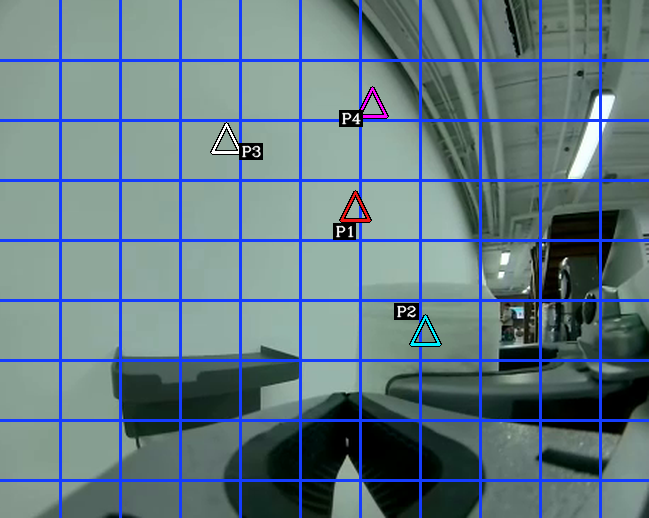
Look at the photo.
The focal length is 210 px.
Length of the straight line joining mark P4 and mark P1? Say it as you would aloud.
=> fifty-one centimetres
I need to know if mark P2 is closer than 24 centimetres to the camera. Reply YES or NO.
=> YES
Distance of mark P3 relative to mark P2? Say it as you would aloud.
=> thirty-four centimetres
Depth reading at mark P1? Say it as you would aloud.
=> fifty centimetres
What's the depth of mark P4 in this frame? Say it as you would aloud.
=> seventy centimetres
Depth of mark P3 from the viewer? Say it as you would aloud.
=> twenty-eight centimetres
